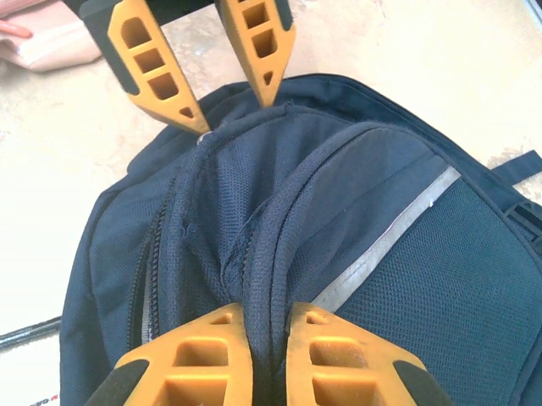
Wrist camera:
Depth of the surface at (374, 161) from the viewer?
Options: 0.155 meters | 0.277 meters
0.155 meters
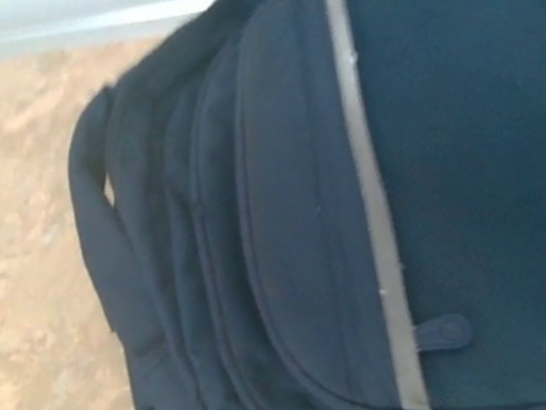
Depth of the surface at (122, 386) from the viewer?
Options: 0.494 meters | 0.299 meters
0.299 meters
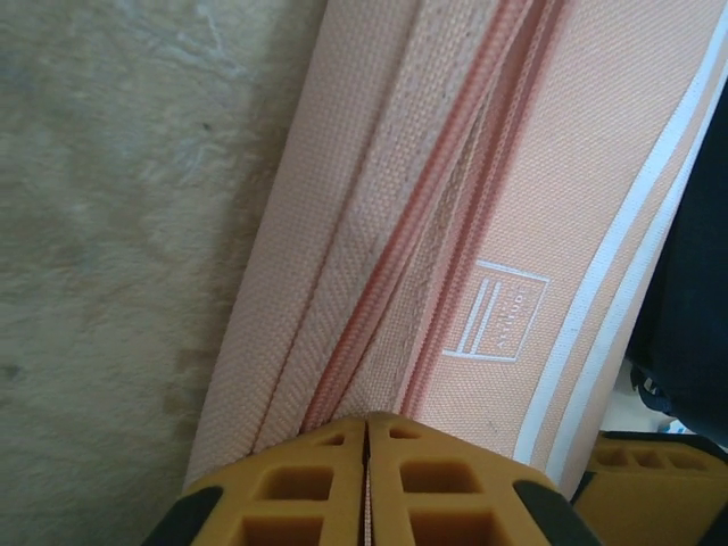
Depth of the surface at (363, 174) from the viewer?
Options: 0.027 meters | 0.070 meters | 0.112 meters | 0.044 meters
0.070 meters
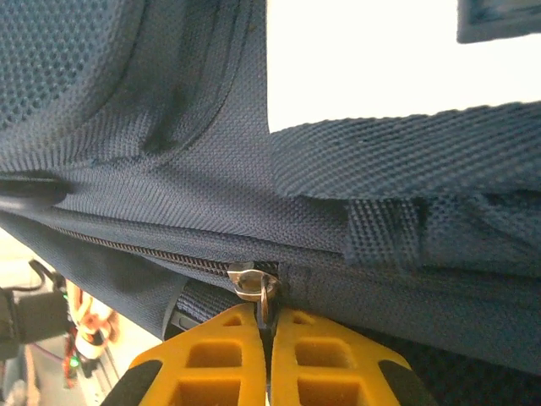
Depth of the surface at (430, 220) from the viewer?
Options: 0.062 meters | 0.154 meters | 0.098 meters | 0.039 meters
0.062 meters
